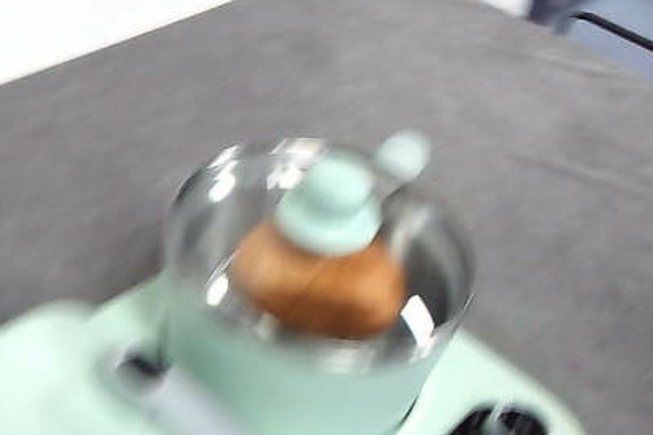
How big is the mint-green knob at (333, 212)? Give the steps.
Real span ≈ 4.7 cm
Endpoints: (302, 246), (370, 174)
Span in the image = √((370 - 302)² + (246 - 174)²) = 99 px
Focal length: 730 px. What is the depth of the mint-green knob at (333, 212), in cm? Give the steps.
Depth = focal length · real span / span in the image = 730 · 4.7 / 99 = 34.7 cm
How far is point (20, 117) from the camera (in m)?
0.649
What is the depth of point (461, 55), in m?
0.819
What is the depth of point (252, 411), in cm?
35.3
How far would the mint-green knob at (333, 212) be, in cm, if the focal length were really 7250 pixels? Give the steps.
Depth = focal length · real span / span in the image = 7250 · 4.7 / 99 = 344.2 cm
